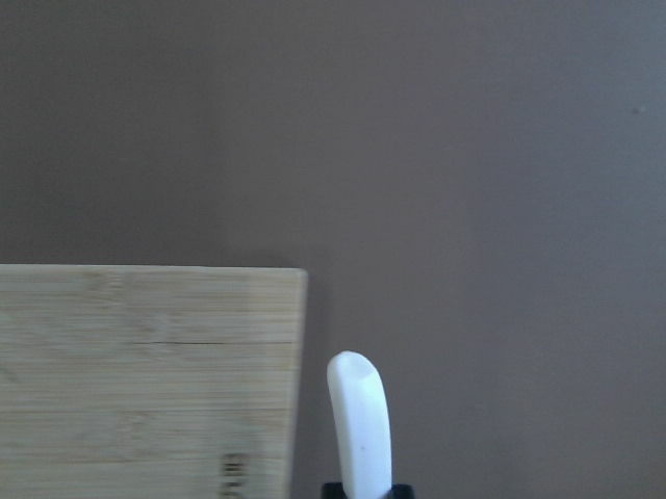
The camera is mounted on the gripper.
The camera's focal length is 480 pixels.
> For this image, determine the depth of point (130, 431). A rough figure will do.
21 centimetres from the camera.
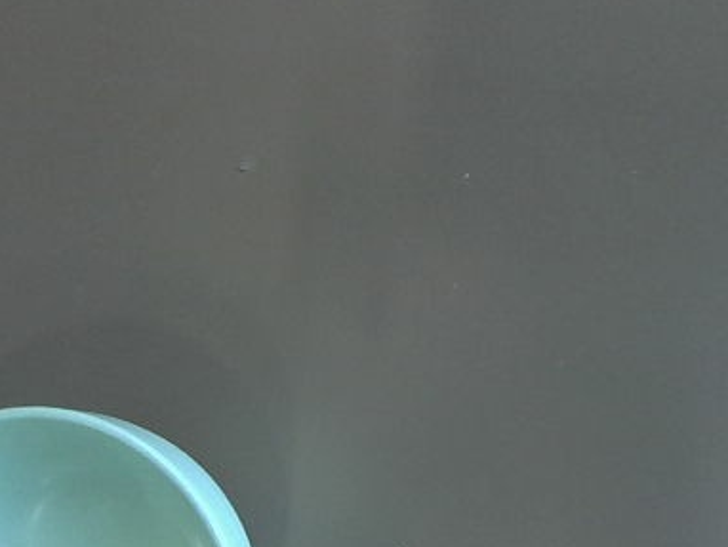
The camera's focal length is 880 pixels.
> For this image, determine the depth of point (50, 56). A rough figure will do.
31 centimetres from the camera.
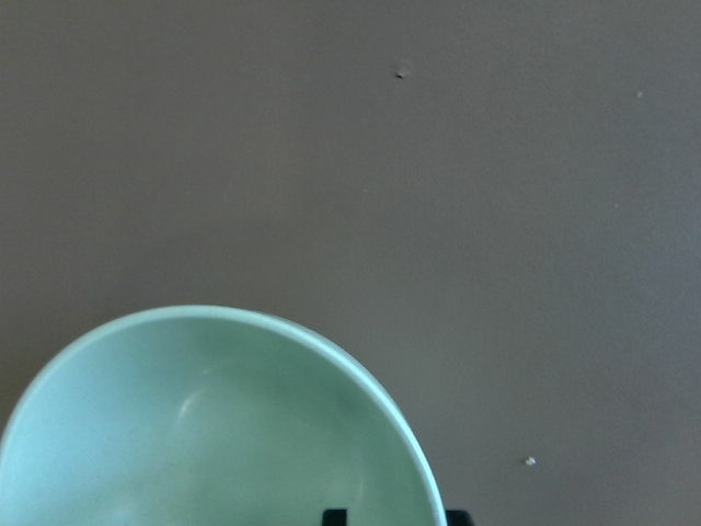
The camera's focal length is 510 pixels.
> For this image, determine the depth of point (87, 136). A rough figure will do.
20 centimetres from the camera.
